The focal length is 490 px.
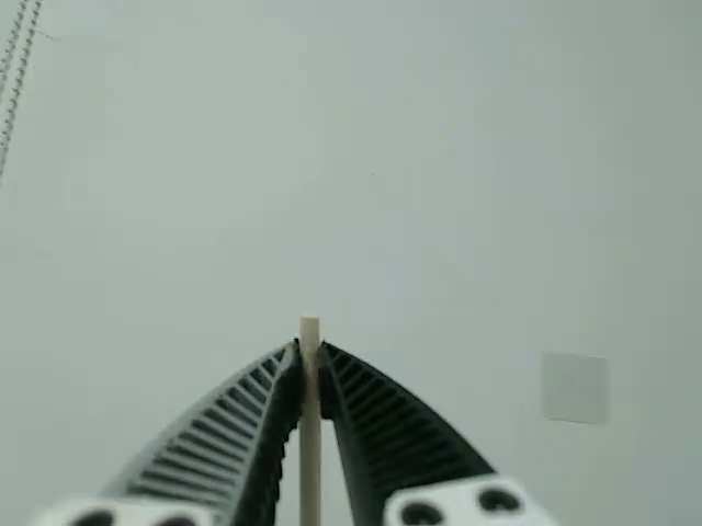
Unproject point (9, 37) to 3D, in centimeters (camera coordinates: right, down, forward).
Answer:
(-30.6, -20.5, 44.3)

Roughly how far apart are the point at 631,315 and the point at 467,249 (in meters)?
0.157

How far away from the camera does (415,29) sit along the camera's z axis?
469 mm

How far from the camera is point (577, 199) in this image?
0.457 m

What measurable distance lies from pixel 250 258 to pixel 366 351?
12.8 cm

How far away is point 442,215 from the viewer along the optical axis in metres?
0.445

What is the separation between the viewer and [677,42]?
0.488 metres

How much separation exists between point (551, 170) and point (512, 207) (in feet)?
0.171

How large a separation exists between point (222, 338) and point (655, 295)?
0.385 m

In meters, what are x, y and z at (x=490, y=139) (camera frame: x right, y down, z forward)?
(0.130, -0.116, 0.458)

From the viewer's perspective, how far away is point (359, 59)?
18.12 inches

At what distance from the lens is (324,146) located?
0.447 m

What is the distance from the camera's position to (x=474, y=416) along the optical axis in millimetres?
421

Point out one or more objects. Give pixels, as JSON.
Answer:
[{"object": "chopstick", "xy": [310, 438]}]

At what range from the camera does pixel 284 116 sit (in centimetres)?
44.8
